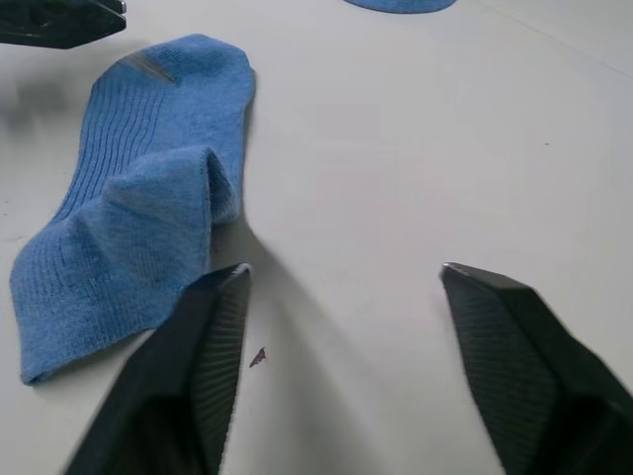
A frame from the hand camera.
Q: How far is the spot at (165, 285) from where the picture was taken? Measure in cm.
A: Approx. 12.8 cm.
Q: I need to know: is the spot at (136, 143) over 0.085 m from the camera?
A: Yes.
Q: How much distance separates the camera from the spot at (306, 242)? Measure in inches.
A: Approx. 5.8 in.
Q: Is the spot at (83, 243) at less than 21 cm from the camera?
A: Yes.
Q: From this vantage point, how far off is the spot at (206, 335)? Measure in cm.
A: Approx. 6.7 cm.
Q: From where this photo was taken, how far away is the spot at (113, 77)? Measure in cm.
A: Approx. 20.0 cm.
